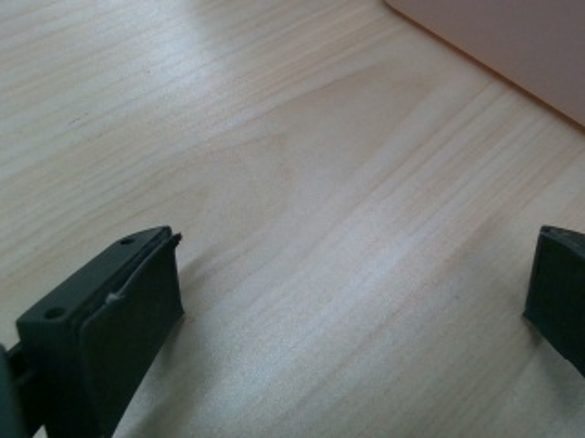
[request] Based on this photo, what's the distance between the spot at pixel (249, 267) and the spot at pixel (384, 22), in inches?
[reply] 4.3in
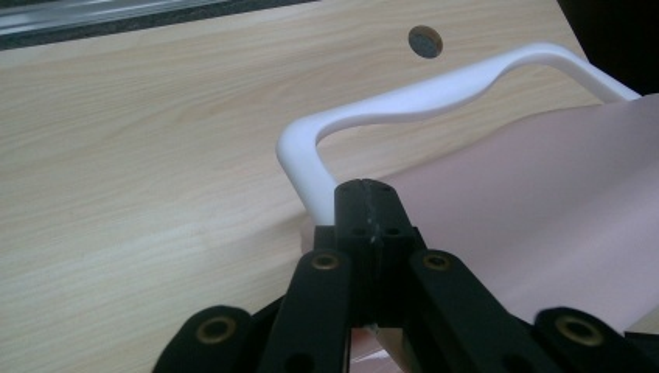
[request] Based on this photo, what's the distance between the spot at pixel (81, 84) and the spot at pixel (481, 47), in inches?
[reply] 18.9in
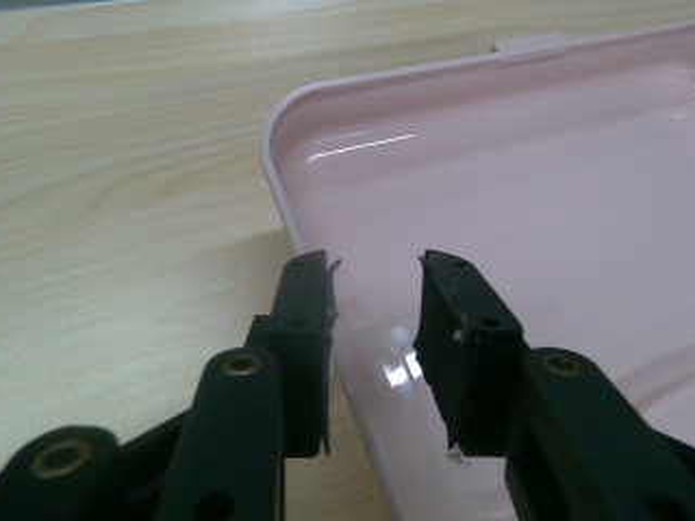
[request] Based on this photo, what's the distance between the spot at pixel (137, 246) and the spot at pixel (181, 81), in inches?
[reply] 3.6in
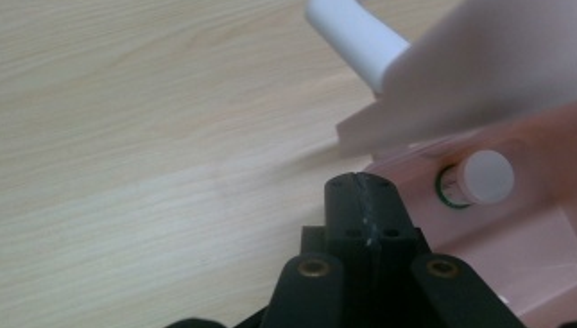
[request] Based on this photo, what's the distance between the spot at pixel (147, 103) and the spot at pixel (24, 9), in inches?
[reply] 5.3in
